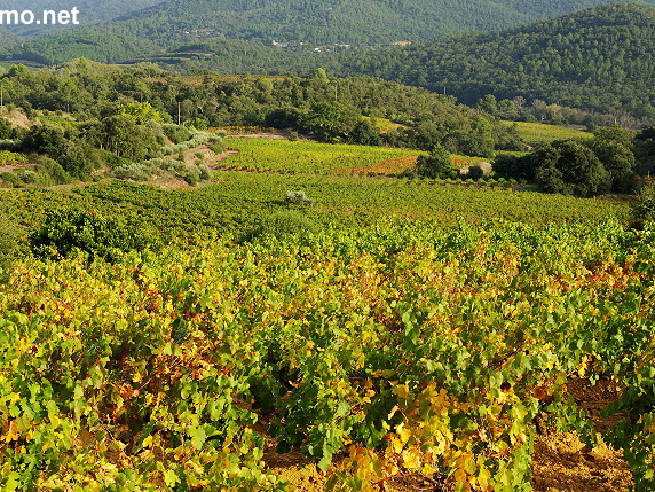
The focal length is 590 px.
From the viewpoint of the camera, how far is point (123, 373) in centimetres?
743

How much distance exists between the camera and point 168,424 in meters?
5.81

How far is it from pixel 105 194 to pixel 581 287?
1761 inches

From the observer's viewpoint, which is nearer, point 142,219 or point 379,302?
point 379,302

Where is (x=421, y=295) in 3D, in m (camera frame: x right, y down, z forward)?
(1.51, 0.79, 9.45)

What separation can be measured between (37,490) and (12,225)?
963 inches

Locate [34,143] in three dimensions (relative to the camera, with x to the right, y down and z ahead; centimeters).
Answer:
(-3123, -1088, 6297)

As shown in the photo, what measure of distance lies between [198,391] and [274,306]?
2.50m

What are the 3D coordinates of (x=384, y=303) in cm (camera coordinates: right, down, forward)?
(96, 97, 1003)

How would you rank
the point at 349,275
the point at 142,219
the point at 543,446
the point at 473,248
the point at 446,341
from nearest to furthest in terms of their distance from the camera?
the point at 446,341
the point at 543,446
the point at 349,275
the point at 473,248
the point at 142,219

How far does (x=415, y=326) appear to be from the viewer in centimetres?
637

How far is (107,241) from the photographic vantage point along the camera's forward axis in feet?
83.2

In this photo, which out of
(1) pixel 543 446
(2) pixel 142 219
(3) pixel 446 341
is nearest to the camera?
(3) pixel 446 341

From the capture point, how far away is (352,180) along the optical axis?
7408cm

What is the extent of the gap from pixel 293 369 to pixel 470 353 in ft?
8.90

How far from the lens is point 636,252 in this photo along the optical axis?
572 inches

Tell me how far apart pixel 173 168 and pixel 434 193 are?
28.8m

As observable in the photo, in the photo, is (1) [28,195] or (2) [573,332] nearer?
(2) [573,332]

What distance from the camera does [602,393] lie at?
10145 mm

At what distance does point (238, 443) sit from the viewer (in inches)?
242

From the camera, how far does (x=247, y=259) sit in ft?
45.4

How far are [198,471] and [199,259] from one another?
8.85m

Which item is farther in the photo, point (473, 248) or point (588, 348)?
point (473, 248)
